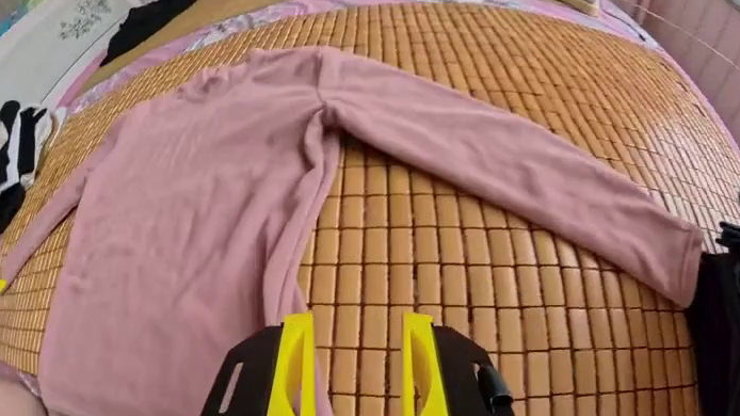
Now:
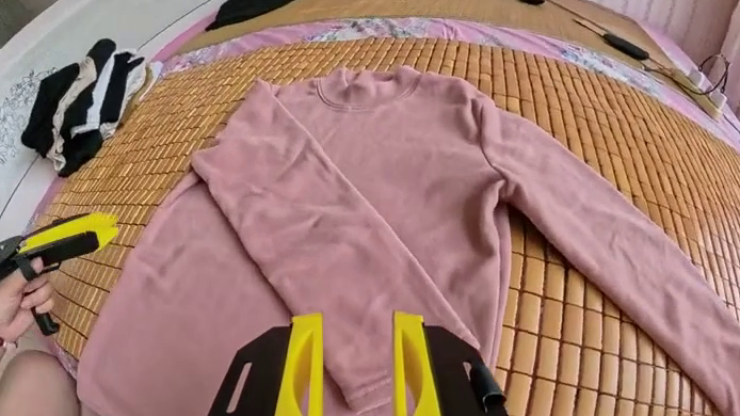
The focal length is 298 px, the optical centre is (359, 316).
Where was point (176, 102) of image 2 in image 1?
[78, 140]
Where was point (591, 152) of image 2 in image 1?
[424, 66]
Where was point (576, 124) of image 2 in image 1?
[411, 49]
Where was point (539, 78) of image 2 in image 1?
[378, 23]
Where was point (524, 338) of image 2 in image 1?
[353, 233]
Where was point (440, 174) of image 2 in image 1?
[274, 127]
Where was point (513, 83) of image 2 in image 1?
[351, 35]
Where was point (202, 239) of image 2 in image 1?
[107, 243]
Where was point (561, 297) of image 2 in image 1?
[384, 190]
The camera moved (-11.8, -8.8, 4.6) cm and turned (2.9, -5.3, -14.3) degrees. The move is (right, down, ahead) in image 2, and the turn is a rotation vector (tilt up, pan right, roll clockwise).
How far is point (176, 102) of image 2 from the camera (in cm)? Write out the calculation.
Same point in image 1: (78, 140)
Lens distortion: too large to triangulate
Estimated depth ≈ 57.7 cm
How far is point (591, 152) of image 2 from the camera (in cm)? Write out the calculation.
Same point in image 1: (424, 66)
Lens distortion: too large to triangulate
Estimated depth ≈ 32.9 cm
